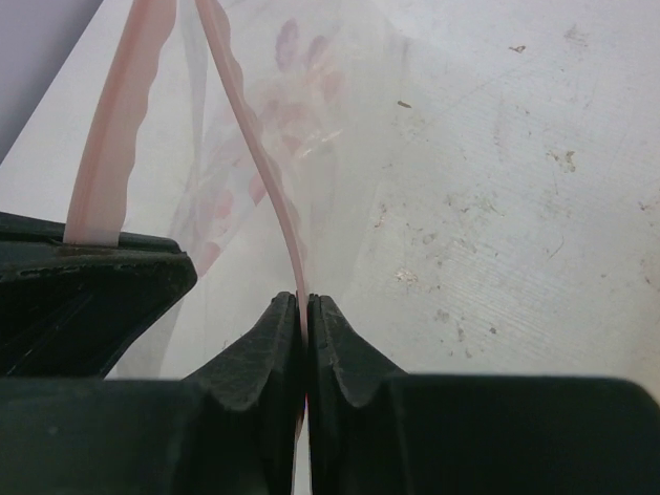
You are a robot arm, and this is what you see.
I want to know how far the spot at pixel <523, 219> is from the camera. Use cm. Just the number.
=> 31.7
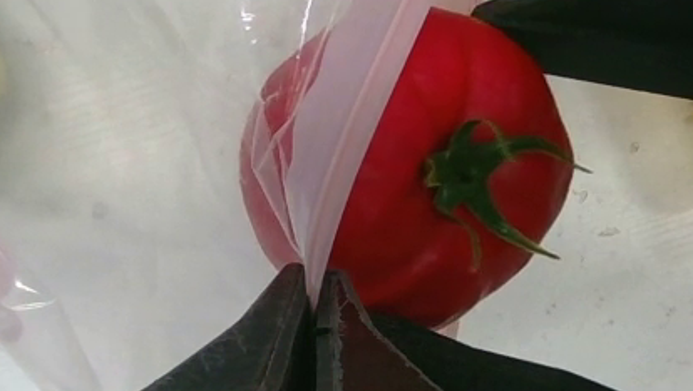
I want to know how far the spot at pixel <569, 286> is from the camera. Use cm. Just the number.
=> 36.2
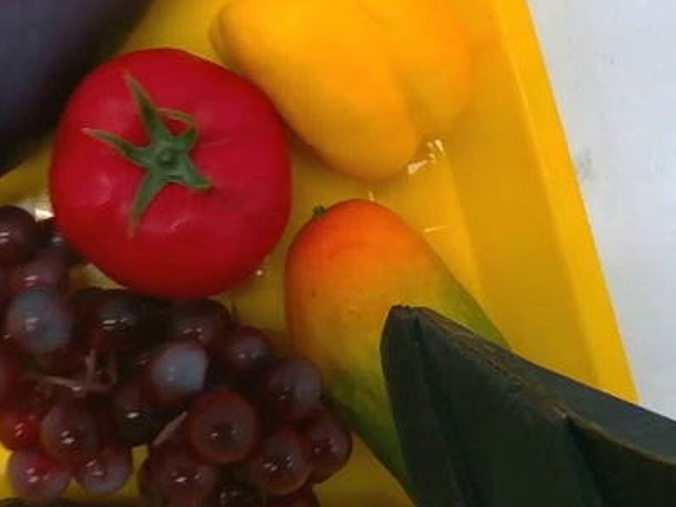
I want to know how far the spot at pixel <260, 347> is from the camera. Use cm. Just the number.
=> 23.8
